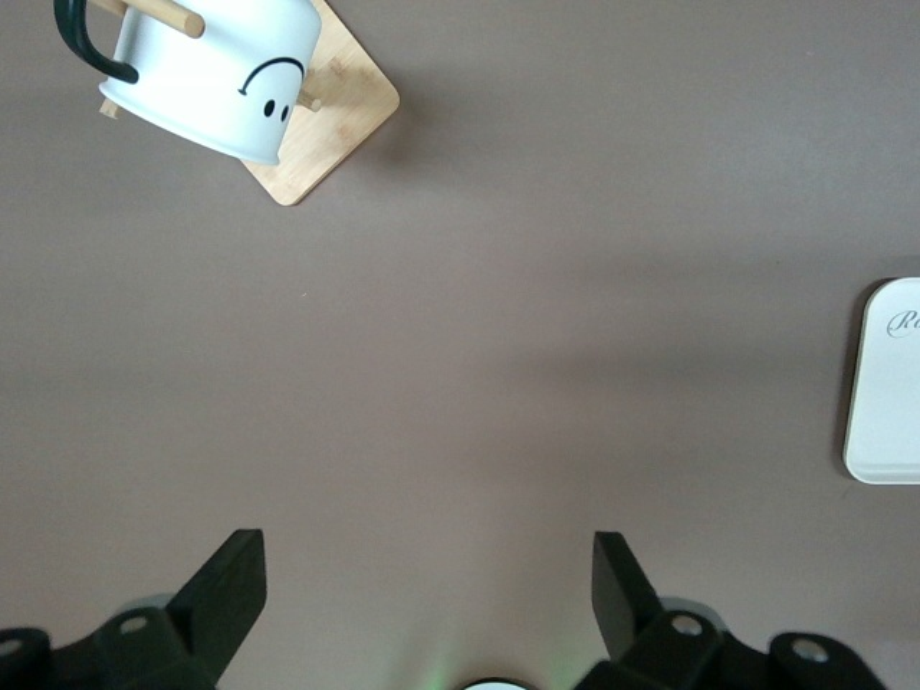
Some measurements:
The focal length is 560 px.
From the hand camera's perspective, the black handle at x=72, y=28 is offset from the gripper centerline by 195 mm up.
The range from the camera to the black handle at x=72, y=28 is 241 mm.
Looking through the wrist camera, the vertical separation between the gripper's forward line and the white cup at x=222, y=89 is 182 mm up.
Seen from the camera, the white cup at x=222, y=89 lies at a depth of 276 mm.
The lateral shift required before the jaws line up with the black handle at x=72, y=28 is 160 mm left.
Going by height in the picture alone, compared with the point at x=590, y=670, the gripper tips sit higher.
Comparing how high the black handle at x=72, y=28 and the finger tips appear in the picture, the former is higher.
